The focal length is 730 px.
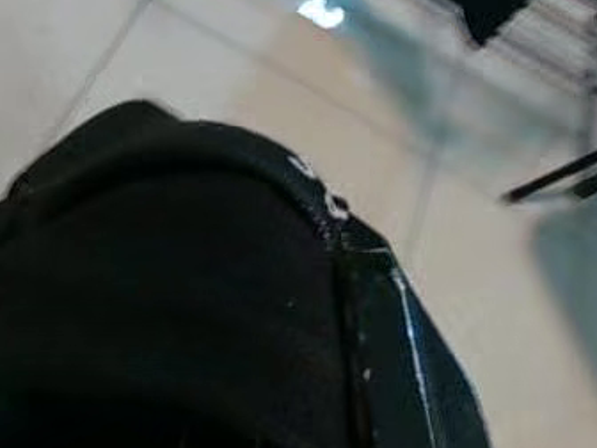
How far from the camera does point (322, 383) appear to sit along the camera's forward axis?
70mm

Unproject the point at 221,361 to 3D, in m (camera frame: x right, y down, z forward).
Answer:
(-0.007, 0.013, 0.069)

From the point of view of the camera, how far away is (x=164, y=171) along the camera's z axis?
9.9cm

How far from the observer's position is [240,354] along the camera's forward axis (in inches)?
2.75

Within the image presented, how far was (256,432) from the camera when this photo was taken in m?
0.065

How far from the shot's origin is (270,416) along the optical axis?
0.066 metres

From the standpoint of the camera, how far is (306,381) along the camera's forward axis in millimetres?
69

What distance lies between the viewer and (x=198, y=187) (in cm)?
9.5

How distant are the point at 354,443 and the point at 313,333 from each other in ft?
0.038

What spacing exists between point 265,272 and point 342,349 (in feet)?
0.040

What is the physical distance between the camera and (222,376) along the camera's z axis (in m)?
0.068

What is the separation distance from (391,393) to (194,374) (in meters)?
0.019

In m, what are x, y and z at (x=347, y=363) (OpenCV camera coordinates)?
(0.005, 0.013, 0.073)

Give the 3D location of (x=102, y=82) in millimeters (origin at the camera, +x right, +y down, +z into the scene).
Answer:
(-278, -201, 990)

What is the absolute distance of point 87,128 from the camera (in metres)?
0.136
